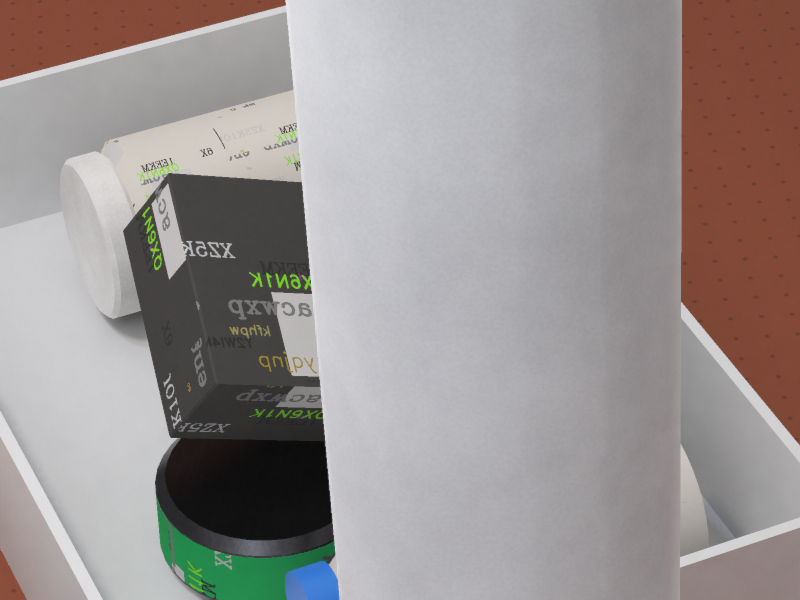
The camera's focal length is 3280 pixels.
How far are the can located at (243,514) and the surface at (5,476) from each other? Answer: 0.3 ft
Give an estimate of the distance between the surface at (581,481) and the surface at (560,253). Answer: 0.2 ft
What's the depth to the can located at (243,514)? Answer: 4.0 ft
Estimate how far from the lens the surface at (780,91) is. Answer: 4.9 ft
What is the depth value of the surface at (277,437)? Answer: 4.0 ft
